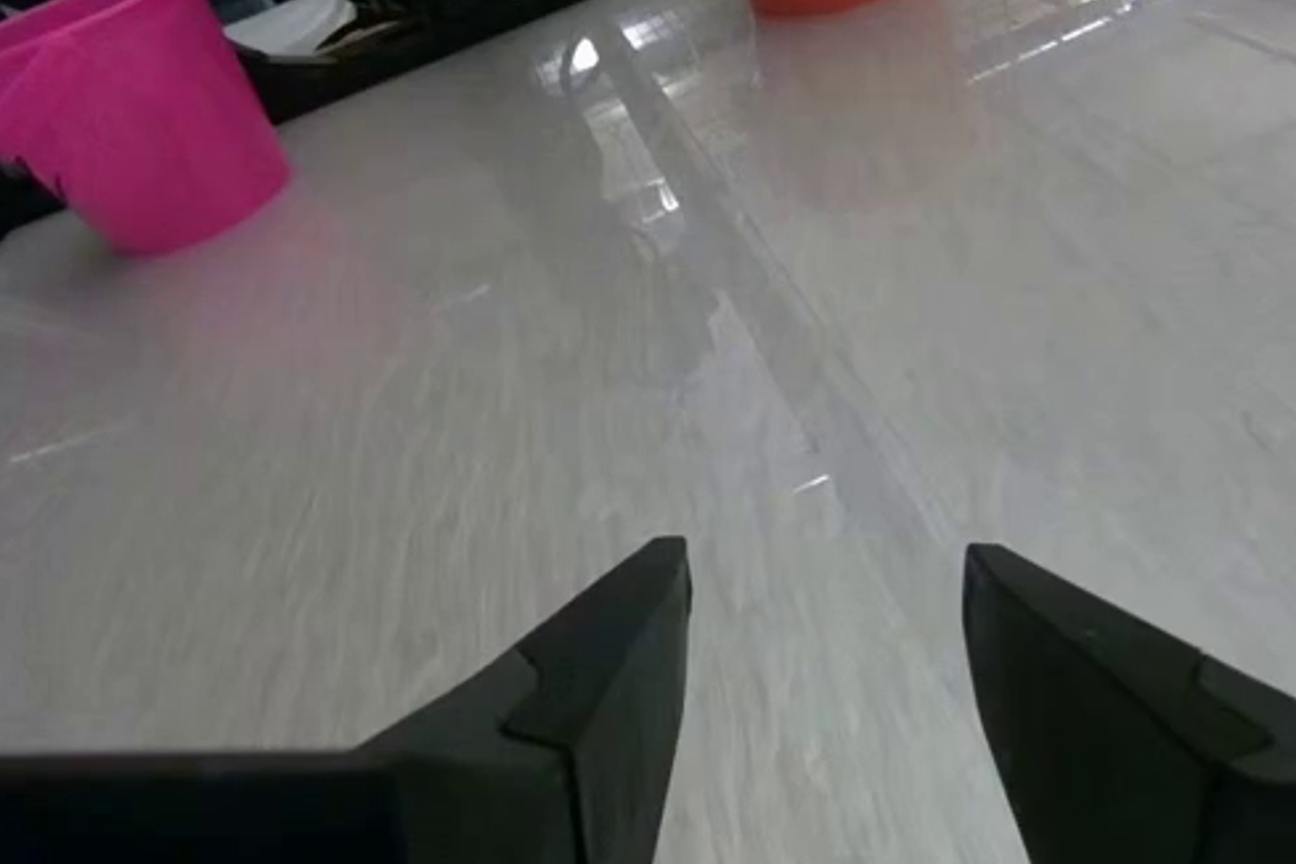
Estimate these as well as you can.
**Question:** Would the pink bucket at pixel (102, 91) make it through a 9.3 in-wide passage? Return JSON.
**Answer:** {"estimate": true}

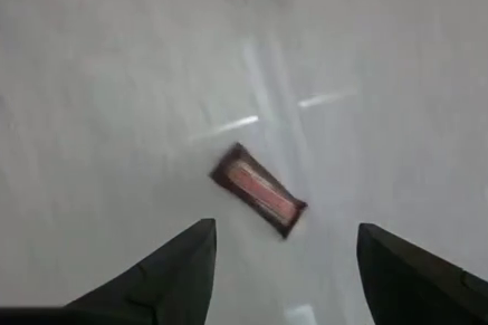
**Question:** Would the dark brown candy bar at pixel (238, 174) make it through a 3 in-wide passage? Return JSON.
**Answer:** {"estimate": true}

